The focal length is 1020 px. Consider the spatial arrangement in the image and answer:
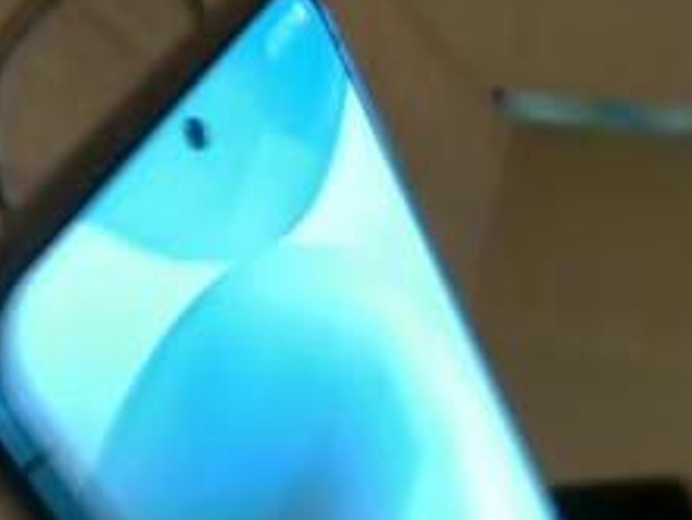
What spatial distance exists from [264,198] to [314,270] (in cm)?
1.2

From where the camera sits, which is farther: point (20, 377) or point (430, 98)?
point (430, 98)

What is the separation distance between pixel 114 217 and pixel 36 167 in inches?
17.32

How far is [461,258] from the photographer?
0.990 meters

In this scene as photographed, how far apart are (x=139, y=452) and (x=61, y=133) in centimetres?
45.6

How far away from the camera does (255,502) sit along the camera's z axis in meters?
0.104

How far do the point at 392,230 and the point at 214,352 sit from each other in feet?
0.127

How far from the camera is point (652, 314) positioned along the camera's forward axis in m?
0.956

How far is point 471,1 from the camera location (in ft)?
2.644

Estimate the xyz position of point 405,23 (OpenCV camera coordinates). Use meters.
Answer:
(0.047, -0.191, 0.827)

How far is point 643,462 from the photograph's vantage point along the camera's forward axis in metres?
0.931

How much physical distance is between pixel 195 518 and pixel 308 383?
0.076 ft

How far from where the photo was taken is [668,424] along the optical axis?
3.049ft

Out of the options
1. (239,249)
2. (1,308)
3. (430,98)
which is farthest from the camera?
(430,98)

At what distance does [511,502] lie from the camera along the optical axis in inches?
6.16

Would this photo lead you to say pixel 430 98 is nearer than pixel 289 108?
No

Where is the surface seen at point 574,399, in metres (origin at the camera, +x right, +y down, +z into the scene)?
(0.212, 0.130, 0.969)

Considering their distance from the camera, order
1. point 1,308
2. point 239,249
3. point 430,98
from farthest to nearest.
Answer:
point 430,98, point 239,249, point 1,308

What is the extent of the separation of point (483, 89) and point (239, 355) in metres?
0.903

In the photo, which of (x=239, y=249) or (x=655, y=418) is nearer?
(x=239, y=249)

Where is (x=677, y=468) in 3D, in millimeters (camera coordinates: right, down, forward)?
(290, 183, 916)

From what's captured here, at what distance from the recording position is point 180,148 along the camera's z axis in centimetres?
10.0

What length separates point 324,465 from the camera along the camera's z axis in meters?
0.116
